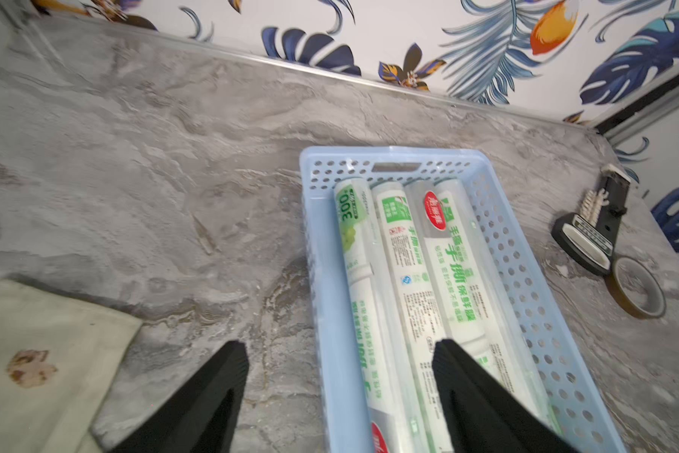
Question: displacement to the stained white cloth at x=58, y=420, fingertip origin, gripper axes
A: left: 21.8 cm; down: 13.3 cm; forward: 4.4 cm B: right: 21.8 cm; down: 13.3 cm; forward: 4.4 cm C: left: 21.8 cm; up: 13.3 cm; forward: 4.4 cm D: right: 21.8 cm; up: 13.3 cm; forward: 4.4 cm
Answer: A

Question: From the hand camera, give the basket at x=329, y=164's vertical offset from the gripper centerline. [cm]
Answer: Up: 0.3 cm.

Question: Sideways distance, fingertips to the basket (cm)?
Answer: Left: 1.3 cm.

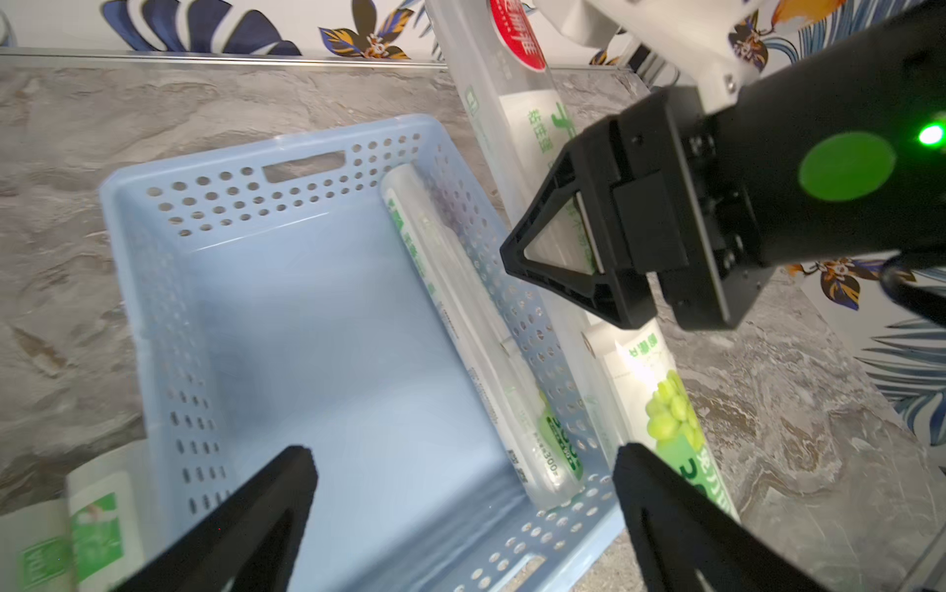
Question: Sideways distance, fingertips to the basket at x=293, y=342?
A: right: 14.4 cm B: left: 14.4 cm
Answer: B

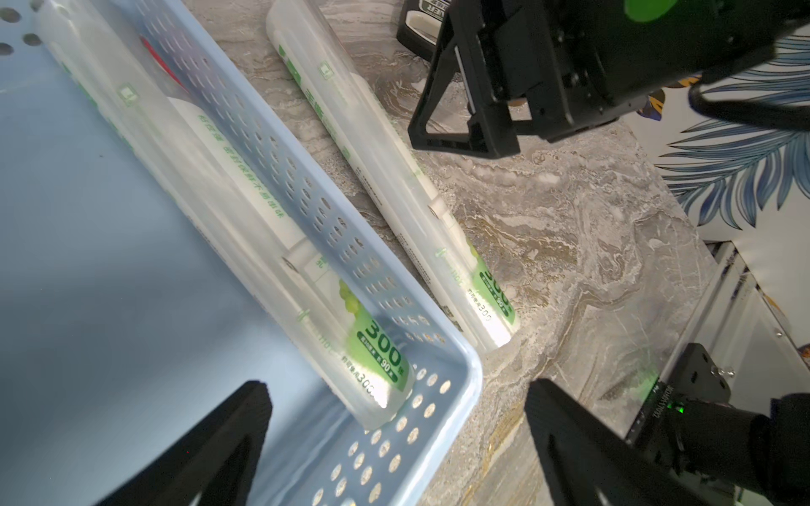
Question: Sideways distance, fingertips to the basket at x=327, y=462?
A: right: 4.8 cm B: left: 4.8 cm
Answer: B

